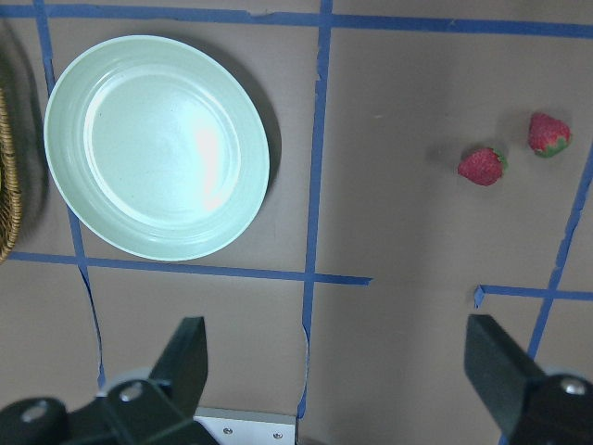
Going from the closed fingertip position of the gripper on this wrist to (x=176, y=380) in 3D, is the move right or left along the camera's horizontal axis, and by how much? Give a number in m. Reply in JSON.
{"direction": "left", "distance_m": 0.044}

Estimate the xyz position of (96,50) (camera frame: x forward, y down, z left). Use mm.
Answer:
(340, -134, 163)

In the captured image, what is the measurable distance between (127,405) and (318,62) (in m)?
0.317

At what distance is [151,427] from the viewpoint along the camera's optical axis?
83mm

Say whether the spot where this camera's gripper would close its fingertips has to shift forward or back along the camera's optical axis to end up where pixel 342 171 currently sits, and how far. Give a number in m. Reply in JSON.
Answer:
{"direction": "forward", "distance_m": 0.231}

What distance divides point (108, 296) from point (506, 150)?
16.41 inches

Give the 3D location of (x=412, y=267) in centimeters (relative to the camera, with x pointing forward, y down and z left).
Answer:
(42.3, 4.5, -10.6)

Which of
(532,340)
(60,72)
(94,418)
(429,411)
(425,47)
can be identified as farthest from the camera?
(429,411)

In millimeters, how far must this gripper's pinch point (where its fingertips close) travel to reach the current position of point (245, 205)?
245

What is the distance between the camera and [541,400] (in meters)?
0.098

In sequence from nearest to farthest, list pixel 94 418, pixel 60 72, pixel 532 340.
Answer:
pixel 94 418 → pixel 60 72 → pixel 532 340

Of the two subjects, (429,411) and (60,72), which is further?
(429,411)

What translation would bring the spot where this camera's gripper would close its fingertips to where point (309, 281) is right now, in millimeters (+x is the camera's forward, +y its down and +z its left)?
(278, 22, 5)

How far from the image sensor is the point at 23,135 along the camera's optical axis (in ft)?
1.306

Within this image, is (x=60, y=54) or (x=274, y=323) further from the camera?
(x=274, y=323)

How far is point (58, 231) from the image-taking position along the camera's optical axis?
434 mm

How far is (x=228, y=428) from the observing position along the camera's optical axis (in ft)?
1.659

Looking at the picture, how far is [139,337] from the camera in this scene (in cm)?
48.0

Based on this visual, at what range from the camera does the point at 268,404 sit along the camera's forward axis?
50.5cm

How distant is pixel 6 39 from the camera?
36.6cm

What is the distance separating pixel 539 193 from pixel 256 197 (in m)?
0.253

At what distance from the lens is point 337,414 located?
19.86 inches

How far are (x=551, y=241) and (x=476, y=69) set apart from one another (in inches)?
6.94

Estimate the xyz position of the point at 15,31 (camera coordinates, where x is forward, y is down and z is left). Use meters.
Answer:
(0.363, -0.160, 0.243)

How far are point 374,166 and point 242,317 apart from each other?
21.1cm

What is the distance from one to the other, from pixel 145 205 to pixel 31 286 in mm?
175

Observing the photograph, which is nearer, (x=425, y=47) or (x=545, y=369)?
(x=425, y=47)
